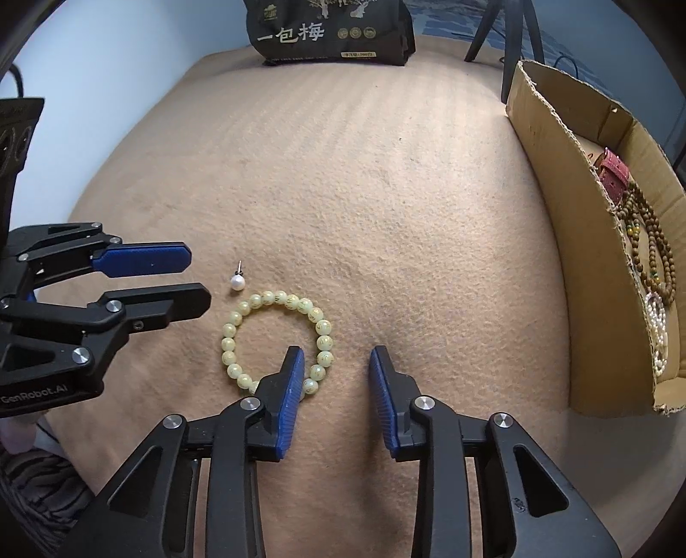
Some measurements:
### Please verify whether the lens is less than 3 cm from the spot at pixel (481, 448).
nope

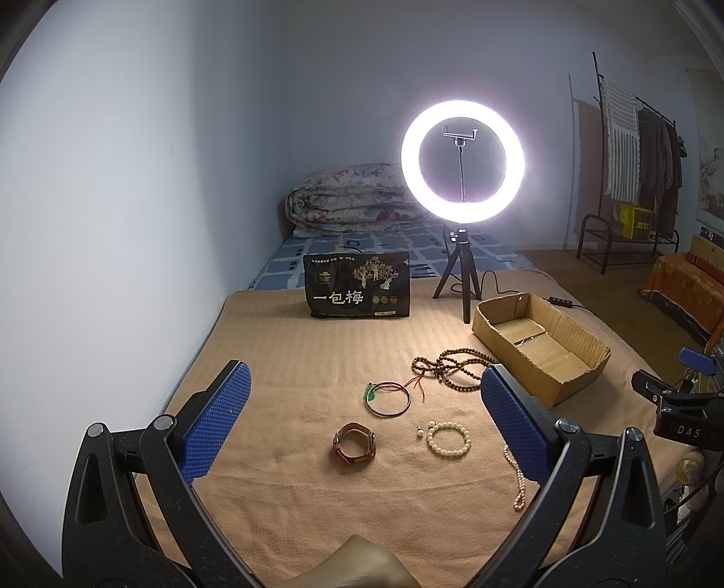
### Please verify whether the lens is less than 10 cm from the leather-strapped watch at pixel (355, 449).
nope

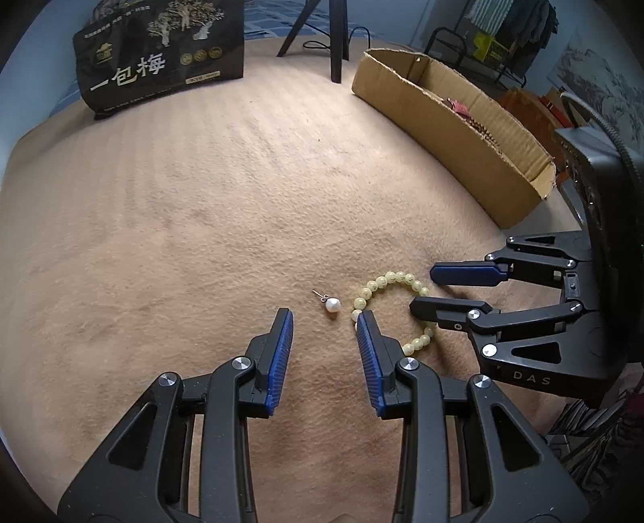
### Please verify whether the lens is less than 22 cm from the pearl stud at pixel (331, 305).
yep

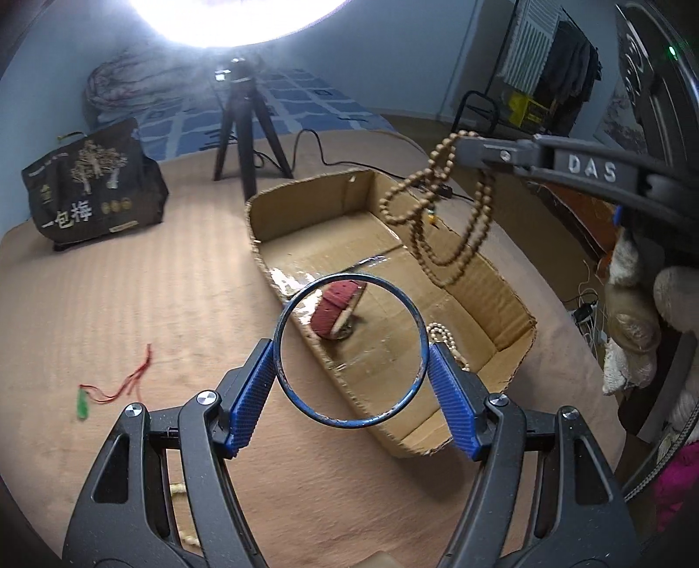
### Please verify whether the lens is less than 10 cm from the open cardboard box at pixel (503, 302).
nope

